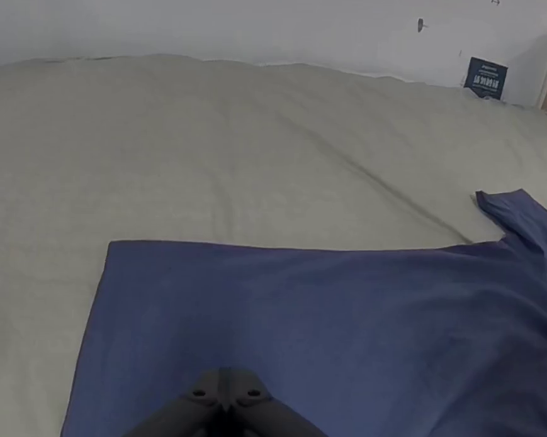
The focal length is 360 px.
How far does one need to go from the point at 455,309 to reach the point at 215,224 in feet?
0.823

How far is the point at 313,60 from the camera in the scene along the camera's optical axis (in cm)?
101.5

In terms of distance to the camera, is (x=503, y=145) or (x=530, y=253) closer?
(x=530, y=253)

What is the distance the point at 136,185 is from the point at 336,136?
32.0 centimetres

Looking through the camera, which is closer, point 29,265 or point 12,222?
point 29,265

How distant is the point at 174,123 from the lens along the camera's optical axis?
0.539 meters

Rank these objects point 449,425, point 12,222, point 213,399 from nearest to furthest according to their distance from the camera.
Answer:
point 213,399 < point 449,425 < point 12,222

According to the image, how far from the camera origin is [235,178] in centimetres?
42.8

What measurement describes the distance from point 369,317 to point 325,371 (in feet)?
0.218

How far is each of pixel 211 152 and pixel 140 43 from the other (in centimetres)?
70.3

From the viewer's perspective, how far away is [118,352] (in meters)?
0.235

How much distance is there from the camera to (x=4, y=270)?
27.1 centimetres

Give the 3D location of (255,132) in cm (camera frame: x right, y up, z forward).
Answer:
(-2.6, 13.3, 53.8)

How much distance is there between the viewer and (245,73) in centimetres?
80.7

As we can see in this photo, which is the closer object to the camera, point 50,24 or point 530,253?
point 530,253

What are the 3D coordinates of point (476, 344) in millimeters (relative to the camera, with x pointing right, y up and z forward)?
(184, -111, 277)

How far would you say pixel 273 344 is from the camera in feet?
0.855

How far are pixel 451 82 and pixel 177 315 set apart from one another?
47.01 inches

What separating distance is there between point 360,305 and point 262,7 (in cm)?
91.7

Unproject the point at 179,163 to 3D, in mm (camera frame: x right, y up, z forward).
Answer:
(-120, 72, 444)

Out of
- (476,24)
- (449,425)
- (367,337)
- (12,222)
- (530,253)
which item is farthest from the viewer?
(476,24)

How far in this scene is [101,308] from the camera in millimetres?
261

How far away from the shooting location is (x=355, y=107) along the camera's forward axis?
0.690 m
